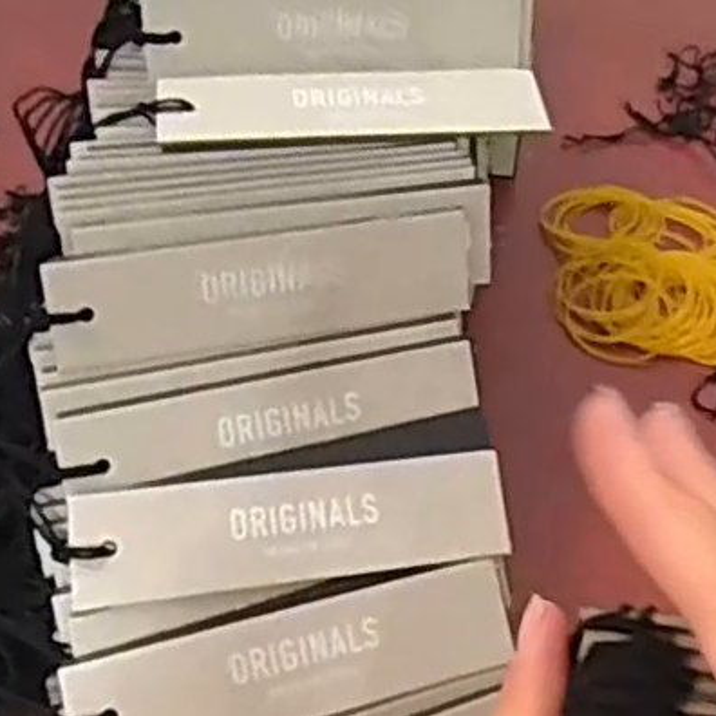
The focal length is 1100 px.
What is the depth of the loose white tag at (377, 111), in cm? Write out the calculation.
Endpoints: (157, 116), (546, 106)
Real size ≈ 12.8 cm
Size in pixels = √((546 - 157)² + (116 - 106)²) = 389 px
Distance = focal length × real size / size in pixels = 1100 × 12.8 / 389 = 36.2 cm
